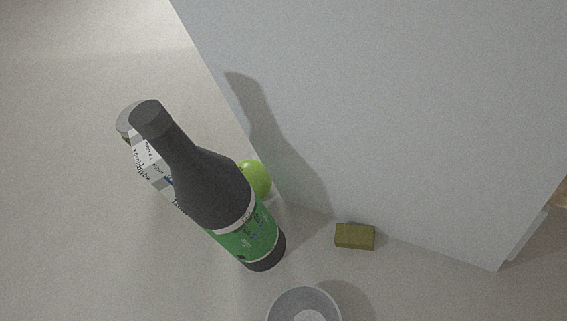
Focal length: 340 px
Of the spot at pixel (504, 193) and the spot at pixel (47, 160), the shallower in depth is the spot at pixel (504, 193).
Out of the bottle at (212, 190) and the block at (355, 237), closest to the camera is the bottle.
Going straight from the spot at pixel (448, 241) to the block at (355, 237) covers 11.4 centimetres.
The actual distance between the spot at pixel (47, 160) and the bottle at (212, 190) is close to 66.1 centimetres.
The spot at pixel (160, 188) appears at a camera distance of 47.9 centimetres.
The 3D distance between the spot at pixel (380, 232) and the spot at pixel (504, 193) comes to 21.0 centimetres.
